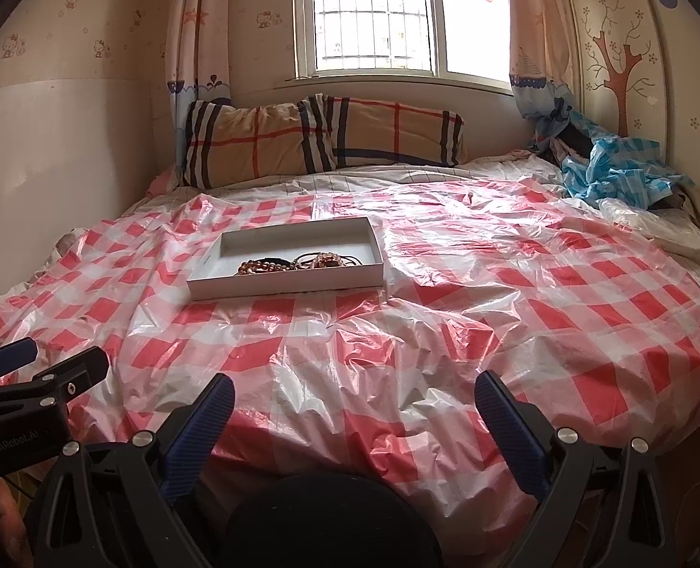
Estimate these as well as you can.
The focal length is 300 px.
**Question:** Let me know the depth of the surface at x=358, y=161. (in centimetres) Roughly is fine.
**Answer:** 111 centimetres

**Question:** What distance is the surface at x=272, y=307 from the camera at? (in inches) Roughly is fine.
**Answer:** 15 inches

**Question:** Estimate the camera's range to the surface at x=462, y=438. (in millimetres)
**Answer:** 193 millimetres

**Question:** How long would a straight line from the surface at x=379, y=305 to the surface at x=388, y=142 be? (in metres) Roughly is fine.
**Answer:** 0.94 metres

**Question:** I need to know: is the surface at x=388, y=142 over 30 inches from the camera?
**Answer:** yep

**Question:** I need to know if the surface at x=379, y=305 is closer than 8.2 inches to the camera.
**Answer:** nope

